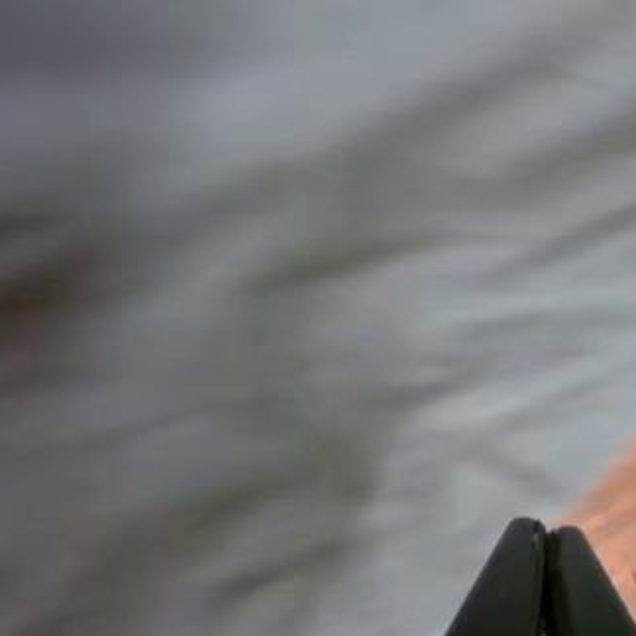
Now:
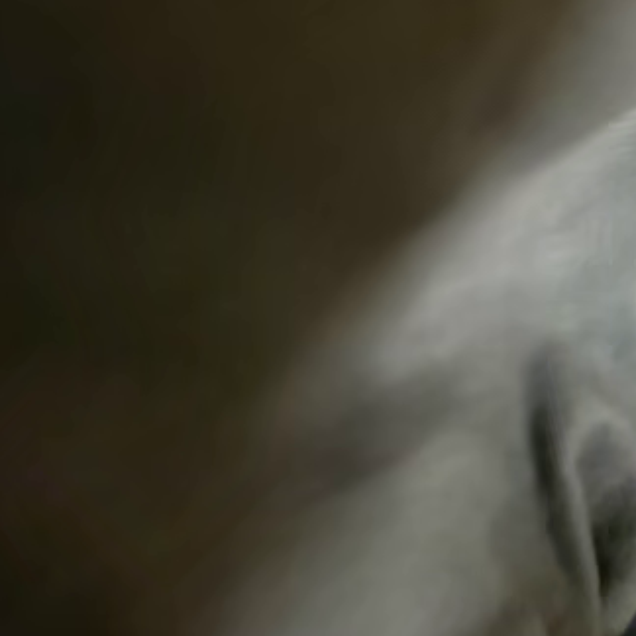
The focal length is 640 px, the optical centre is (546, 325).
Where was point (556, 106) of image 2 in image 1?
out of view
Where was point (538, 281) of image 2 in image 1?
out of view
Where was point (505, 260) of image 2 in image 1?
out of view
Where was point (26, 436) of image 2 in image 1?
out of view
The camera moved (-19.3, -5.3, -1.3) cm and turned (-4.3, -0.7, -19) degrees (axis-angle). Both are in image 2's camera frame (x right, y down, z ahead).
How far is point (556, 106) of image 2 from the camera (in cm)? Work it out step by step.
Match in image 1: out of view, so can't triangulate
Estimated depth ≈ 10.5 cm
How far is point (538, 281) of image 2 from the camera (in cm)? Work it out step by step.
Match in image 1: out of view, so can't triangulate
Estimated depth ≈ 11.4 cm
